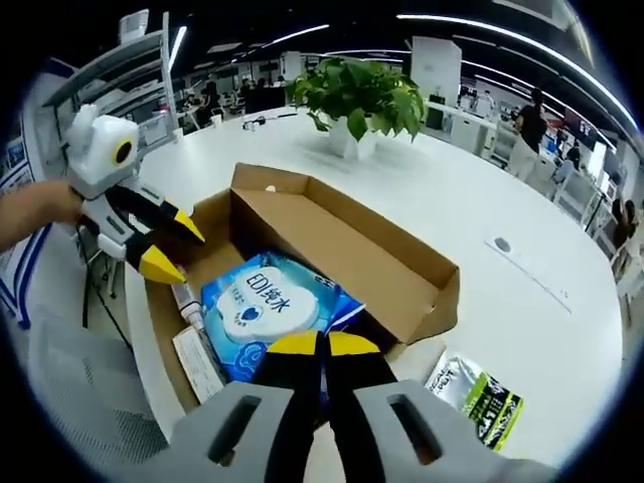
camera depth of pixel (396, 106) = 15.7 inches.
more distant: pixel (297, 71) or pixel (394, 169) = Pixel (297, 71).
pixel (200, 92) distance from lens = 159.7 inches.
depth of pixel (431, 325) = 5.3 inches.
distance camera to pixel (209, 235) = 11.5 inches.
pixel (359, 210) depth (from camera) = 12.6 inches.
